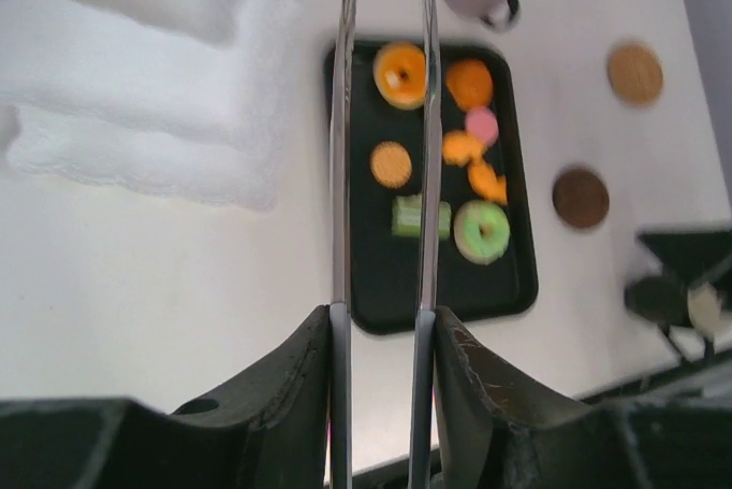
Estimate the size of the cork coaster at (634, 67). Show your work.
True size ≈ 9.5 cm
Edges: (635, 43), (635, 105)
Size in pixels = 105 − 43 = 62 px
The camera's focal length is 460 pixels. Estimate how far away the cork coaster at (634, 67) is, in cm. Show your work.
Depth = focal length × true size ÷ size in pixels = 460 × 9.5 ÷ 62 = 70.5 cm
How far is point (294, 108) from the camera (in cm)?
52.1
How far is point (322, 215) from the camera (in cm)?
52.2
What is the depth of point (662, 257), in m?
0.414
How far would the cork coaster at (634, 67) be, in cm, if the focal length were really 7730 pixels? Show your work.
Depth = focal length × true size ÷ size in pixels = 7730 × 9.5 ÷ 62 = 1184.4 cm
